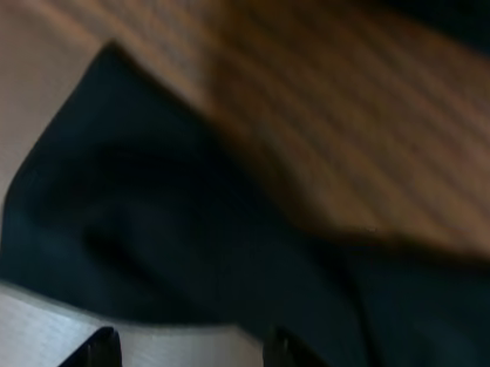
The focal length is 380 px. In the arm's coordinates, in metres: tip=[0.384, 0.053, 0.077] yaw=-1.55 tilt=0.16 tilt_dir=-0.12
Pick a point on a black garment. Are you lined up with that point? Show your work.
Black garment: at (147, 238)
Spot straight below the gripper: (186, 230)
Offset right in the picture ≈ -0.018 m
Offset up in the picture ≈ -0.005 m
Picture right, in the arm's axes = (cos(yaw), sin(yaw)) = (cos(-1.55), sin(-1.55)) = (0.021, -1.000)
Picture up, in the arm's axes = (-sin(yaw), cos(yaw)) = (1.000, 0.021)
Move = offset right · picture right + offset up · picture up = -0.018 · (0.021, -1.000) + (-0.005) · (1.000, 0.021) = (-0.005, 0.018) m
Goal = tip + move = (0.384, 0.053) + (-0.005, 0.018) = (0.379, 0.071) m
Length of the move = √((-0.005)² + 0.018²) = 0.019 m
Lined up (within 0.02 m)? 0.019 < 0.02, so yes
